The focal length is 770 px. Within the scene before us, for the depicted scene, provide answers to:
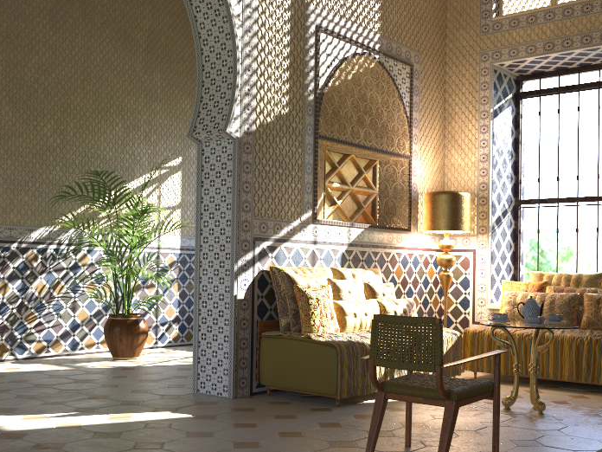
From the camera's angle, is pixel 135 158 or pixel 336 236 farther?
pixel 135 158

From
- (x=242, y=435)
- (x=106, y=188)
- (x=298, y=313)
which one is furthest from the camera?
(x=106, y=188)

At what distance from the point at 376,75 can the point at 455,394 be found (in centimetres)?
675

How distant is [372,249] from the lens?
11.4 meters

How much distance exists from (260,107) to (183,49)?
6.43 meters

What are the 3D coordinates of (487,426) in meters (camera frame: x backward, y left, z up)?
(-7.64, -1.89, -2.03)

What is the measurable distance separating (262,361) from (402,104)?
4965 millimetres

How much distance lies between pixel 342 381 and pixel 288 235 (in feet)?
7.25

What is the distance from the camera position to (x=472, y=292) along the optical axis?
1257 centimetres

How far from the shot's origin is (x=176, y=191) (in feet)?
49.7

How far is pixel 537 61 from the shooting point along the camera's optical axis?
12372 millimetres

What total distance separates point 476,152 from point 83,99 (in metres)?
6.82

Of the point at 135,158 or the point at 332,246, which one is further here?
the point at 135,158

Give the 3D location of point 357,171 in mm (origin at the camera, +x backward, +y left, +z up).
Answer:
(-11643, -860, 817)

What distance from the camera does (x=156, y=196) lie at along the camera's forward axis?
1473cm

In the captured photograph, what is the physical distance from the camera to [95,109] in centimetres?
1374

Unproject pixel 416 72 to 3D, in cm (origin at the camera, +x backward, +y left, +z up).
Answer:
(-1242, -186, 247)

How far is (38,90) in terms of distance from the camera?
12.9 m

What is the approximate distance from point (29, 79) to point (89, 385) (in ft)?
18.3

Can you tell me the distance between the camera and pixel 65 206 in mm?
13206

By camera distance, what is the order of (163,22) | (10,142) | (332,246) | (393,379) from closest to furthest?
(393,379)
(332,246)
(10,142)
(163,22)

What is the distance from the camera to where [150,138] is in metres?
14.7

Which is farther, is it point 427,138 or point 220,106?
point 427,138
